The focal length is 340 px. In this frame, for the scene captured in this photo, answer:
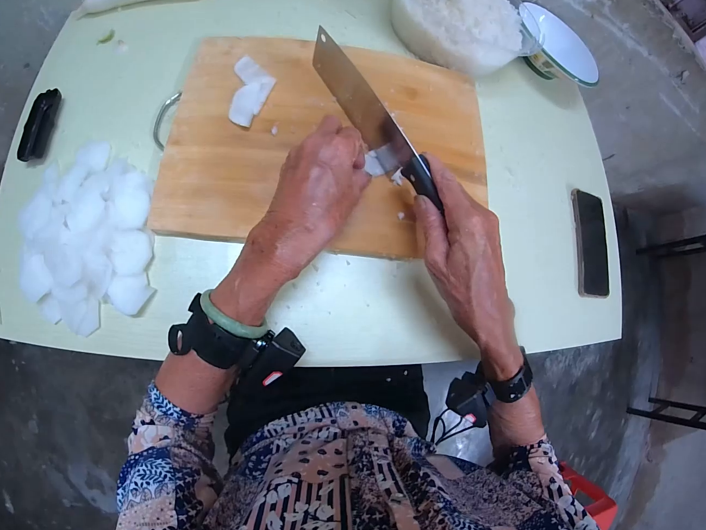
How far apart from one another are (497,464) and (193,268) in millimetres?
407

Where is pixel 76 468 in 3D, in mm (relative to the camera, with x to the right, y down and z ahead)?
(-994, 751, 737)

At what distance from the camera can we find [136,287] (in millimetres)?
291

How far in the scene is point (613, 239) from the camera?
457mm

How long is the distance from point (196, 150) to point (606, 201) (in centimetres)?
64.0

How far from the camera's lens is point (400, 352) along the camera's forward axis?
0.355 metres

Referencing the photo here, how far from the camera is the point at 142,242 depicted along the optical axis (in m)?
0.296

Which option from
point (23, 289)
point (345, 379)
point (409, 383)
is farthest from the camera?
point (409, 383)

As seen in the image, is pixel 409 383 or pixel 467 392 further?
pixel 409 383

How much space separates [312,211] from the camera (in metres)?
0.250

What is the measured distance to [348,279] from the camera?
1.158ft

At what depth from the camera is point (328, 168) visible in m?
0.255

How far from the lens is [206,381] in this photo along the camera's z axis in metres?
0.261

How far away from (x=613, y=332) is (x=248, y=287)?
0.561 metres

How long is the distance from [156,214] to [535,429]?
486 millimetres

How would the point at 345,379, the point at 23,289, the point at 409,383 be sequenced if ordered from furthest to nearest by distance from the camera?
the point at 409,383 > the point at 345,379 > the point at 23,289

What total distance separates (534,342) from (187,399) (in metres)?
0.419

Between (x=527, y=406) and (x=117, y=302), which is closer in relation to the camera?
(x=117, y=302)

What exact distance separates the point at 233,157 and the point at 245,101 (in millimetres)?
72

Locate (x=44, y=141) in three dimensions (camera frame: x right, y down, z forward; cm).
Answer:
(-39.2, -17.0, 27.2)

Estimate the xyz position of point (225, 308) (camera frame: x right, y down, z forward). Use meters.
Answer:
(-0.100, 0.034, 0.251)

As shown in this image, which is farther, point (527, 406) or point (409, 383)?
point (409, 383)

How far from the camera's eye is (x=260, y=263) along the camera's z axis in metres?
0.249
